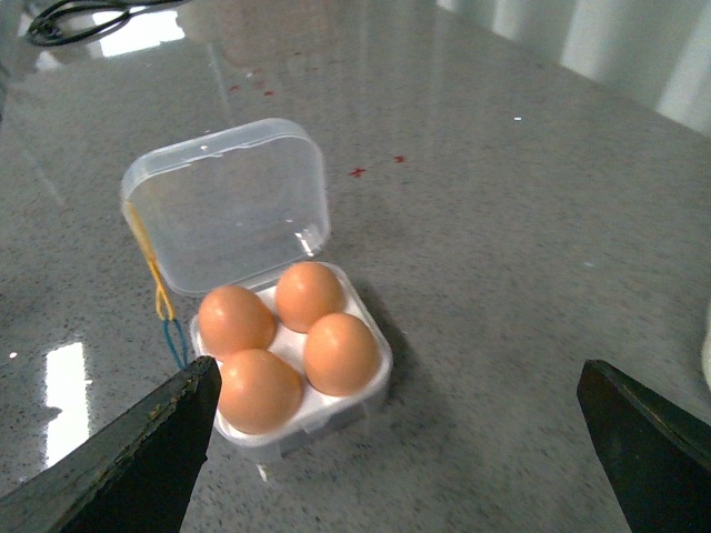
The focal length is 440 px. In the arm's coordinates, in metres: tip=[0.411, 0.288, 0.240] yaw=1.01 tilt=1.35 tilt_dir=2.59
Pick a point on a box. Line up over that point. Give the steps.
Box: pixel (372, 389)
Where the gripper would land: below the image
Gap right in the image ≈ -0.006 m
Gap up in the image ≈ 0.070 m
Image right, in the arm's axes = (cos(yaw), sin(yaw)) = (cos(1.01), sin(1.01)) = (0.532, 0.847)
Image up, in the arm's axes = (-sin(yaw), cos(yaw)) = (-0.847, 0.532)
Move = gap right × image right + gap up × image up = -0.006 × (0.532, 0.847) + 0.070 × (-0.847, 0.532) = (-0.062, 0.032) m
Target = tip + move = (0.411, 0.288) + (-0.062, 0.032) = (0.349, 0.320) m
Distance to move = √((-0.062)² + 0.032²) = 0.070 m
Lined up before moving (within 0.02 m)? 0.070 ≥ 0.02, so no
